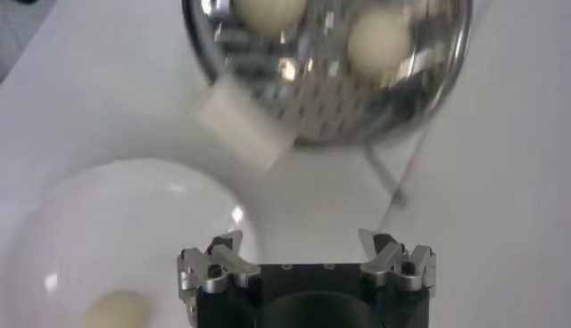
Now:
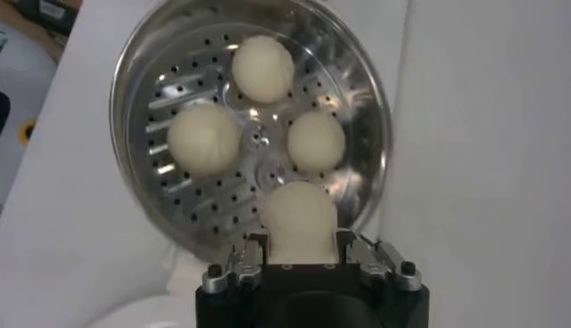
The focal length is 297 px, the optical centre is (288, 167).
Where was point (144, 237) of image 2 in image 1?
[172, 107]
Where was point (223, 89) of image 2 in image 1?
out of view
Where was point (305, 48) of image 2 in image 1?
out of view
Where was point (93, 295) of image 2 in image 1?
[111, 146]
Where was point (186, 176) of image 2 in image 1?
[240, 25]
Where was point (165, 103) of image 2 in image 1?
out of view
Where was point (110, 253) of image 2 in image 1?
[136, 111]
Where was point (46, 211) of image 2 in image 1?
[84, 48]
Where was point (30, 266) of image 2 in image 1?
[58, 97]
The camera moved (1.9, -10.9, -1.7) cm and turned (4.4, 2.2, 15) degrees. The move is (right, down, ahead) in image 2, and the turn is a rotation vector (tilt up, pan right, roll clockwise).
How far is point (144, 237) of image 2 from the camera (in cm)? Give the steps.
In image 1: (172, 107)
Lens distortion: small
With the camera's turn undone = (172, 107) rotated by (-4.4, -2.2, -15) degrees = (151, 163)
Shift in y = 163 - 237 = -74 px
Pixels from centre = 163 - 167 = -4 px
Depth = (focal length * move down - pixels from centre * move ahead) / shift = (297 * (-10.9) - (-4) * (-1.7)) / (-74) = (-3237.3 - 6.8) / (-74) = -3244.1 / (-74) = 43.8 cm
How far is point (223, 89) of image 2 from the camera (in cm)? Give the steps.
In image 1: out of view, so can't triangulate
Estimated depth ≈ 34.5 cm
